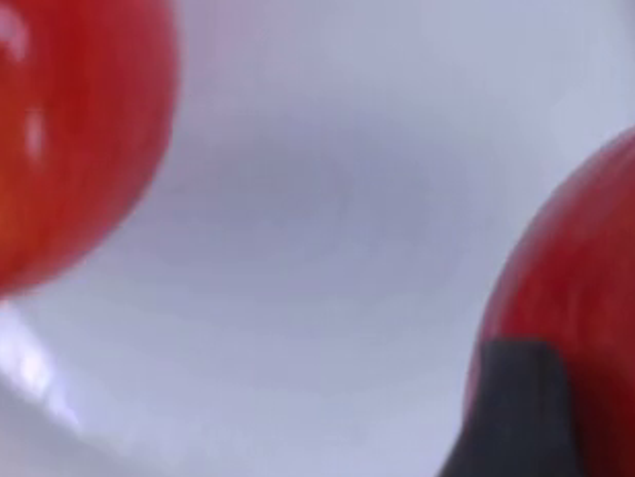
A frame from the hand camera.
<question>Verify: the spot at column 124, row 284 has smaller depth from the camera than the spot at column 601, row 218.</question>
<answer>No.</answer>
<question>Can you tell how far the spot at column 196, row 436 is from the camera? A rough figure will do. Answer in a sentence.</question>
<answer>From where the picture was taken, the spot at column 196, row 436 is about 26 cm away.</answer>
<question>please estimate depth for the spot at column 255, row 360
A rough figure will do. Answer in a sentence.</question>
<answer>The distance from the camera to the spot at column 255, row 360 is 25 cm.</answer>
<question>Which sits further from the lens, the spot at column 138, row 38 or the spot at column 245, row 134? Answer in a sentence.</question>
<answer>From the camera's viewpoint, the farther of the spot at column 245, row 134 and the spot at column 138, row 38 is the spot at column 245, row 134.</answer>
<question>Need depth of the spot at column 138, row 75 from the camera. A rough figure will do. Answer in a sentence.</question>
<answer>The spot at column 138, row 75 has a depth from the camera of 18 cm.</answer>
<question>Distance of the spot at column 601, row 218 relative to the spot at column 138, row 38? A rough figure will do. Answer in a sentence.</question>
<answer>The actual distance between the spot at column 138, row 38 and the spot at column 601, row 218 is close to 10 cm.</answer>
